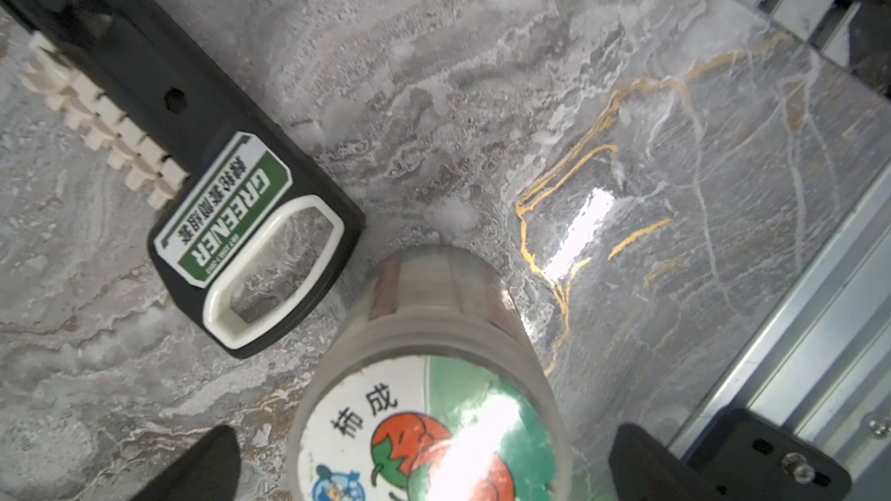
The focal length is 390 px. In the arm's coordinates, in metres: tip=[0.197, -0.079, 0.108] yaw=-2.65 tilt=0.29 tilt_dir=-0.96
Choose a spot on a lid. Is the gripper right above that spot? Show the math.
Lid: at (422, 465)
Spot straight below the gripper: (434, 408)
Offset right in the picture ≈ -0.004 m
Offset up in the picture ≈ -0.017 m
Picture right, in the arm's axes = (cos(yaw), sin(yaw)) = (cos(-2.65), sin(-2.65)) = (-0.882, -0.472)
Picture up, in the arm's axes = (-sin(yaw), cos(yaw)) = (0.472, -0.882)
Move = offset right × picture right + offset up × picture up = -0.004 × (-0.882, -0.472) + (-0.017) × (0.472, -0.882) = (-0.004, 0.017) m
Goal = tip + move = (0.197, -0.079) + (-0.004, 0.017) = (0.193, -0.062) m
Length of the move = √((-0.004)² + 0.017²) = 0.017 m
Lined up (within 0.02 m)? 0.017 < 0.02, so yes
